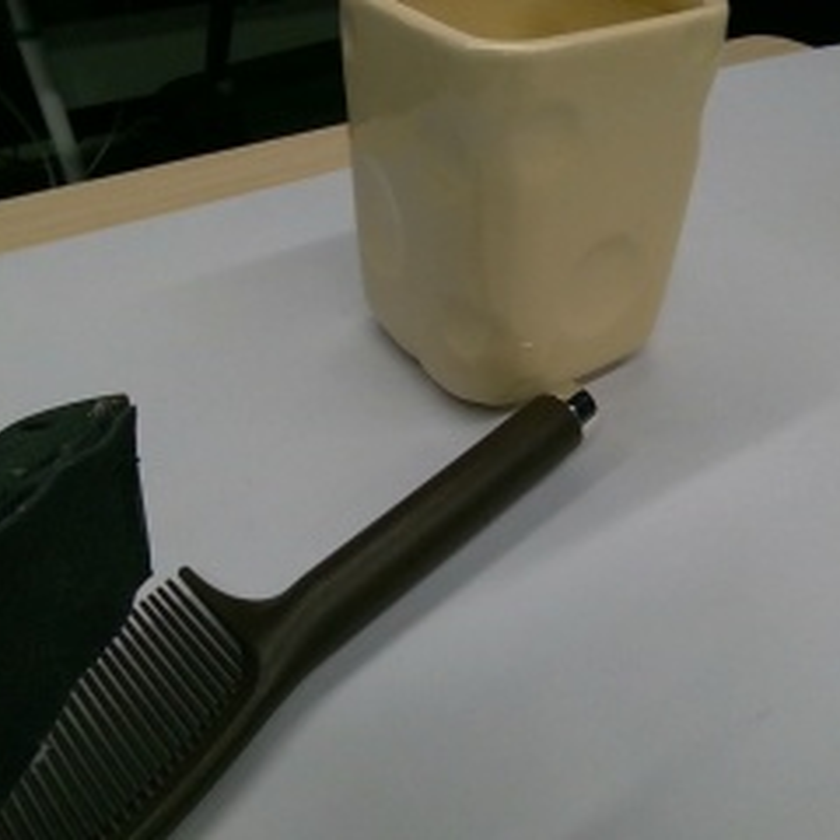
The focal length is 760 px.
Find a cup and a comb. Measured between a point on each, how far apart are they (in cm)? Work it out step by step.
Cup: pixel (526, 194), depth ≈ 18.4 cm
Comb: pixel (295, 614), depth ≈ 17.0 cm
Gap in the image plane ≈ 11.2 cm
Depth gap = 18.4 - 17.0 = 1.4 cm
Distance = √(gap in the image plane² + depth gap²) = √(11.2² + 1.4²) = 11.3 cm
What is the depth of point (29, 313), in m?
0.278
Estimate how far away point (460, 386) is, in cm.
23.0
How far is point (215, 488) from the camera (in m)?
0.216
